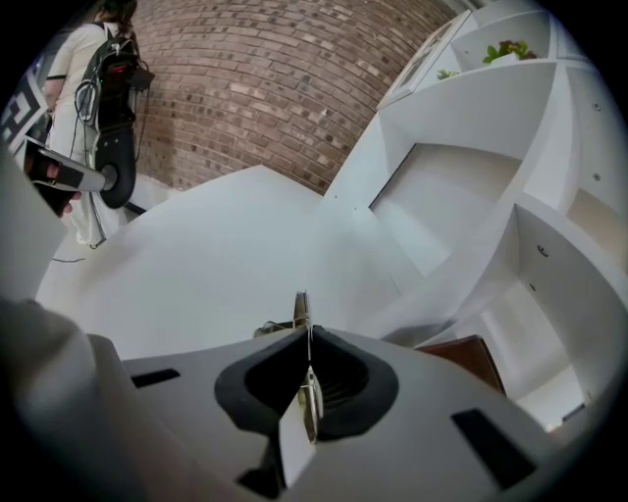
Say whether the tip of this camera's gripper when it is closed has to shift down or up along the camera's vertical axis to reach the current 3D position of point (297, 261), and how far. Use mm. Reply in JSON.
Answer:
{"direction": "up", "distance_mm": 39}

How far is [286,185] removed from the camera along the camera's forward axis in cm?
58.3

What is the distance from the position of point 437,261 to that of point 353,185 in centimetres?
51.3

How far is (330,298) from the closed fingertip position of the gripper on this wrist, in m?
0.15

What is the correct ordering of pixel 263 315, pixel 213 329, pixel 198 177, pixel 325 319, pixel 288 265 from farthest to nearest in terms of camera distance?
1. pixel 198 177
2. pixel 288 265
3. pixel 325 319
4. pixel 263 315
5. pixel 213 329

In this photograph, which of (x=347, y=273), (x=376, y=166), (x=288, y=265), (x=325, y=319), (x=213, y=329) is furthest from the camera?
(x=376, y=166)

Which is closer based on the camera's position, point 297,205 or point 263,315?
point 263,315

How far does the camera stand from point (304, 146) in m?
0.69

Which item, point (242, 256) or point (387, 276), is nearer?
point (242, 256)

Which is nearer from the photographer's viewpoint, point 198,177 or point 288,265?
point 288,265

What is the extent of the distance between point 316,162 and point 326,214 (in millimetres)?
404

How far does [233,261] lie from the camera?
201mm

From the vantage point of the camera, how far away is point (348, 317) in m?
0.24

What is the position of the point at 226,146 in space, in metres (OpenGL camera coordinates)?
(-0.490, 0.611, -0.662)

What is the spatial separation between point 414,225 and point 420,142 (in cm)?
41.9

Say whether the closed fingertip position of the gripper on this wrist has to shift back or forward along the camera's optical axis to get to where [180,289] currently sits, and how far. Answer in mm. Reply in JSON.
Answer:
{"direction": "forward", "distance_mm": 26}

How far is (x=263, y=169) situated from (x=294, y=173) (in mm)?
218

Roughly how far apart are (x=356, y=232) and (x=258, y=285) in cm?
48.2

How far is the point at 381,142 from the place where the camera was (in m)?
0.55

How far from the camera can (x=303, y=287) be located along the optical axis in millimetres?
237

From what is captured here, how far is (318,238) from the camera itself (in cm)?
38.3

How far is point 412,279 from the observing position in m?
0.43

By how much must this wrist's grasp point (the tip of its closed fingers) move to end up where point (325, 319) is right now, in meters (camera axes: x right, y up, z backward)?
(0.026, -0.045, -0.106)

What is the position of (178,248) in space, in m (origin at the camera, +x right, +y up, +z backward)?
(-0.183, 0.008, -0.161)

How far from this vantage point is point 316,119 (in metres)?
0.60

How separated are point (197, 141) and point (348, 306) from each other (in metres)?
1.12

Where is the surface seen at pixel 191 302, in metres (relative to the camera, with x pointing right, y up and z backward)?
(-0.132, -0.053, -0.132)
